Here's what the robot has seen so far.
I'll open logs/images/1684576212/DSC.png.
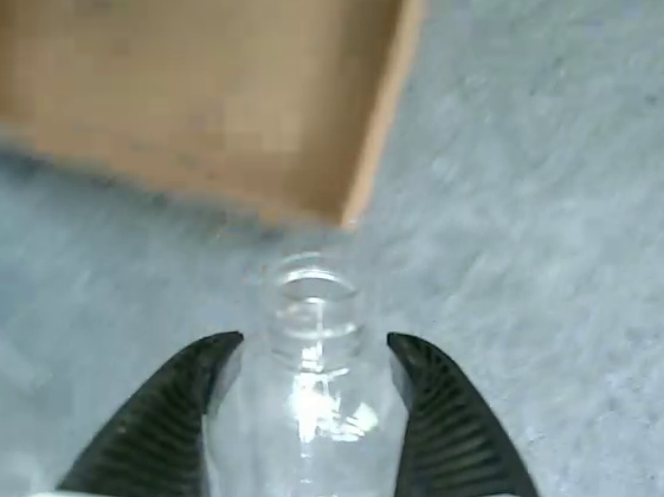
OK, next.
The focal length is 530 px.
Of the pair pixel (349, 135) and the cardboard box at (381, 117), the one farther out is pixel (349, 135).
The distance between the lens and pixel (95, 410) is 9.8in.
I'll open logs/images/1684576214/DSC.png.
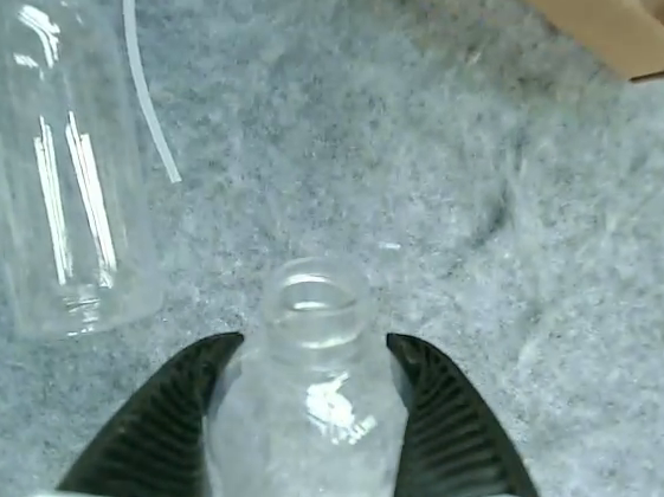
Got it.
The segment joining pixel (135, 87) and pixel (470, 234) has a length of 4.7in.
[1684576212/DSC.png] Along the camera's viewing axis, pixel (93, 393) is 9.7in out.
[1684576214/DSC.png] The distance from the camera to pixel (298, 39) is 6.6in.
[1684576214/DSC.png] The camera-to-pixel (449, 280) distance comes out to 7.2in.
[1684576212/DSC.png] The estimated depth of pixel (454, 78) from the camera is 8.5in.
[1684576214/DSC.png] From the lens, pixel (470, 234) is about 7.1in away.
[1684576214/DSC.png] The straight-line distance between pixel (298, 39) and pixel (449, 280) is 3.7in.
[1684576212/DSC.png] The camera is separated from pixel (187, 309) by 9.4in.
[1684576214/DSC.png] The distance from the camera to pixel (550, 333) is 7.3in.
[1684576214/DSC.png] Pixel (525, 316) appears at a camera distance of 7.3in.
